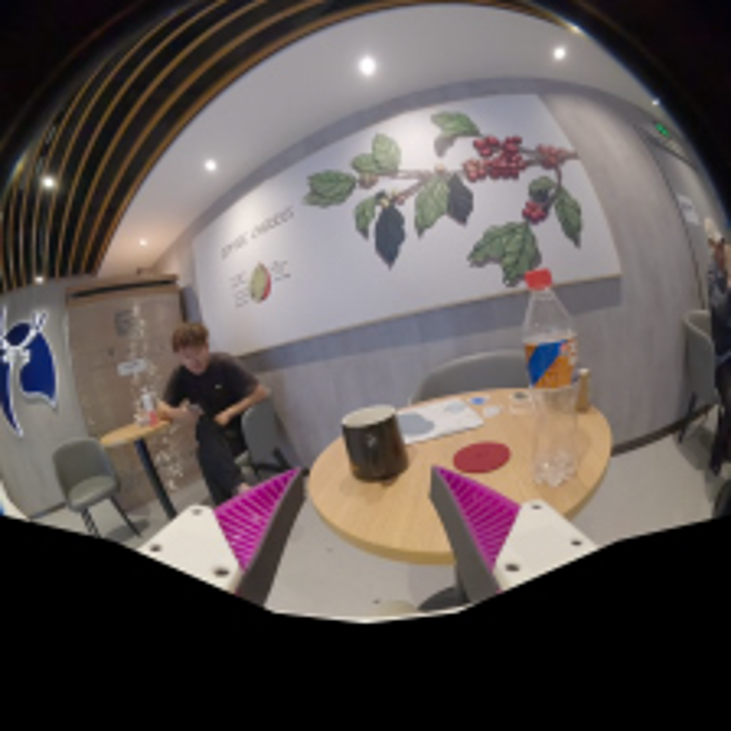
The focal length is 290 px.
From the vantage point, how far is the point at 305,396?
194.5cm

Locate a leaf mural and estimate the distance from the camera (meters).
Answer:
[442, 190], 1.235 meters

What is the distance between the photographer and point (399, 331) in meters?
1.55

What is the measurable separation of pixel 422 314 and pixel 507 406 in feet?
3.23

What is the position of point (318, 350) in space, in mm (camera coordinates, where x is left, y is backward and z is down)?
(303, -1807, -86)

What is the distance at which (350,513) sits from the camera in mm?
337

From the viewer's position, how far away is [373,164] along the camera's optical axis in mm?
1333

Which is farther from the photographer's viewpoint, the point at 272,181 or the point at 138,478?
the point at 138,478

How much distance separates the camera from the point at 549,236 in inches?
42.30

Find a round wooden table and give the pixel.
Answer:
(425, 507)

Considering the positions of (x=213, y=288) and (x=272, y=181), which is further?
(x=213, y=288)

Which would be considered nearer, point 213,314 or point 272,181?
point 272,181

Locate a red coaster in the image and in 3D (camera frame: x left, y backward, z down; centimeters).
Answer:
[481, 455], at (-17.8, -40.0, 14.0)

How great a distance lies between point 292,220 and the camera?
163.6cm

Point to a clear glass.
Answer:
[562, 438]

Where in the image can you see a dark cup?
(373, 442)

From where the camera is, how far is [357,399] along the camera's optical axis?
5.825 feet

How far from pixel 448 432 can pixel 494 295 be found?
3.309ft

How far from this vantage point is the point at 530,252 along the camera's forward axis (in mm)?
1143

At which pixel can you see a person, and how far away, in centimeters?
(217, 406), 158.4 centimeters

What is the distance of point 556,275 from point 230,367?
1921mm

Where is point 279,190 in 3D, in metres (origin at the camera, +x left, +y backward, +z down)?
(0.592, -1.626, -1.185)

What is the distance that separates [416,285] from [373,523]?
1.30 meters
